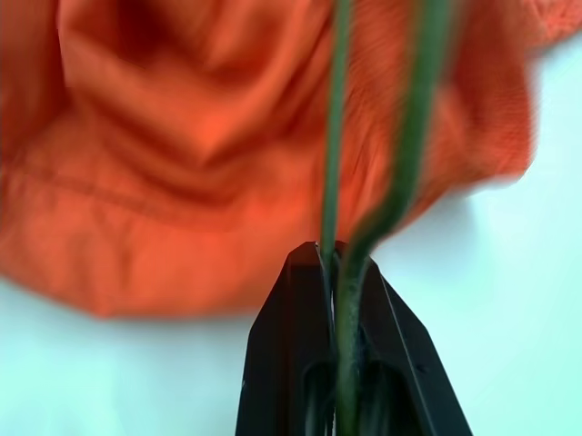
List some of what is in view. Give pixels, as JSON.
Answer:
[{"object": "wire", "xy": [334, 163]}]

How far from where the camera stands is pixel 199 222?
0.11 meters

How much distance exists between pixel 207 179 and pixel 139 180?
23mm

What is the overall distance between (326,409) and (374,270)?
2.8cm

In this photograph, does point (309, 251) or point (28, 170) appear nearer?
point (309, 251)

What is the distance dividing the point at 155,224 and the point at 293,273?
0.193ft

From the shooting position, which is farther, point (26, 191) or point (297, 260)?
point (26, 191)

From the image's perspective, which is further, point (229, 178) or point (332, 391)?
point (229, 178)

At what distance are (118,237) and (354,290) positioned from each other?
0.08 metres

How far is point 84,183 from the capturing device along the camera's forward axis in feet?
0.37

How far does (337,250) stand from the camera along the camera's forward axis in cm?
8.5

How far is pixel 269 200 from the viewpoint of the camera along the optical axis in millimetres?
112

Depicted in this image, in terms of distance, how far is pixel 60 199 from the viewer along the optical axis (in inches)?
4.40

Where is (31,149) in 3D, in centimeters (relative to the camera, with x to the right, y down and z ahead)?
(-8.4, -2.3, 11.5)

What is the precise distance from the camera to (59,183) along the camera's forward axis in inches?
4.43

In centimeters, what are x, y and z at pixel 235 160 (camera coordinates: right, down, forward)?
(-1.7, -1.8, 11.1)

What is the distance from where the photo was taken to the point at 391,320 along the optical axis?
0.07 meters

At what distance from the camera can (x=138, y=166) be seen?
4.40 inches
